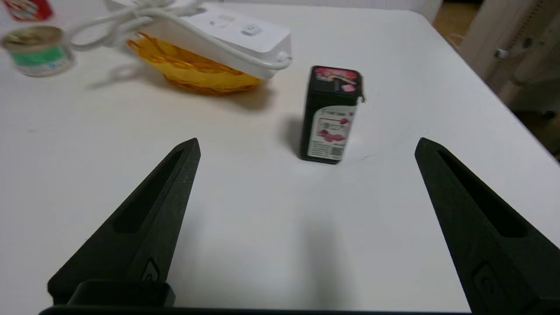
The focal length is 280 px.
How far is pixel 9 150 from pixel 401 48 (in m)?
0.525

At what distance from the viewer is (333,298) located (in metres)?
0.200

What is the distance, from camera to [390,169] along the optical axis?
0.941ft

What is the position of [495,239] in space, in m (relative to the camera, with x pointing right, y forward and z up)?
(0.053, 0.070, -0.020)

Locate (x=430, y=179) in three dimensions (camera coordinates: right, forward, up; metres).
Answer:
(0.054, 0.103, -0.007)

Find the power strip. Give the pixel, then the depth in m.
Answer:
(227,33), 0.282 m

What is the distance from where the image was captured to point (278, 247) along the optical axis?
0.733ft

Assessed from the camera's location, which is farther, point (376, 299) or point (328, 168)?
point (328, 168)

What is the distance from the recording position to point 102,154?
279 mm

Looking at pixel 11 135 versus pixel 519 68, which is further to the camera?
pixel 519 68

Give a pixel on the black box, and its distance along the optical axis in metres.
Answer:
[332,114], 0.238 metres

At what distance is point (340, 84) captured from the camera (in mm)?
229

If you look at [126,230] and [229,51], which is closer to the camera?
[126,230]

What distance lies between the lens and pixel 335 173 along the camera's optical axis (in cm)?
27.8

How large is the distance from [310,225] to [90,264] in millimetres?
190

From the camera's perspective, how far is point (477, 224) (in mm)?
76

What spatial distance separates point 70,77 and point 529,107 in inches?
62.53

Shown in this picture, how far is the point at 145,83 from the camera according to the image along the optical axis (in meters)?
0.359

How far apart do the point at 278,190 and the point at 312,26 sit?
1.175 ft
